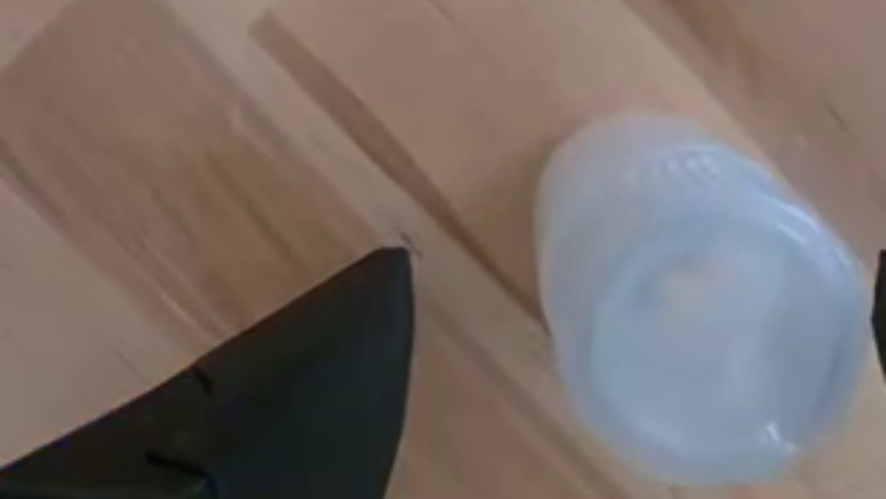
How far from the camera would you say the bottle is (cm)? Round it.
9 cm
